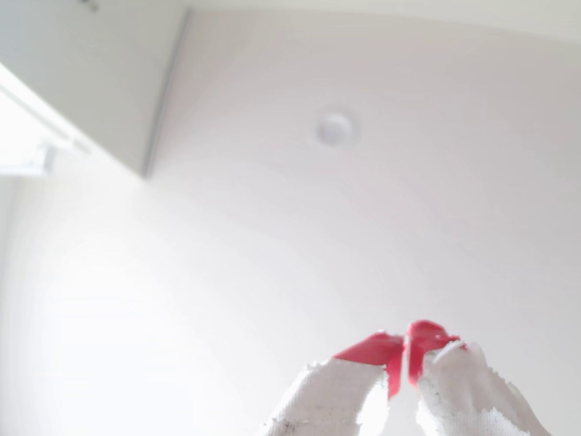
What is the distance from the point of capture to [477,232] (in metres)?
0.82

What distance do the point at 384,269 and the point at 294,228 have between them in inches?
6.25

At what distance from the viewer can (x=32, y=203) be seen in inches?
38.06

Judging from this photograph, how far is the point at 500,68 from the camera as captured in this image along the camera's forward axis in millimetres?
861

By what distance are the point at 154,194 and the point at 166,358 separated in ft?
0.94

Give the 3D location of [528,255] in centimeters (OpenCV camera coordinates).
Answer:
(38.4, 6.1, 80.4)

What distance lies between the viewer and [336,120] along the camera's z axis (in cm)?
88.7

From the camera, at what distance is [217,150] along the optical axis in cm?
91.0

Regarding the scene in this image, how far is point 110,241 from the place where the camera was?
0.92 metres

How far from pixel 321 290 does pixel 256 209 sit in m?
0.17

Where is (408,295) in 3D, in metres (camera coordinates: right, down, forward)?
(0.184, 0.122, 0.827)

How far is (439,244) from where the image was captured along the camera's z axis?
83.1 cm

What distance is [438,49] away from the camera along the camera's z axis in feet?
2.90

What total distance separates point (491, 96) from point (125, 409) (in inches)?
33.89

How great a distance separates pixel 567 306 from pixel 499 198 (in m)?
0.22

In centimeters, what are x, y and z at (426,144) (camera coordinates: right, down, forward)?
(22.2, -12.2, 85.7)

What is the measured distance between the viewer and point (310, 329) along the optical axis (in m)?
0.84

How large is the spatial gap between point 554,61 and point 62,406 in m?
1.16
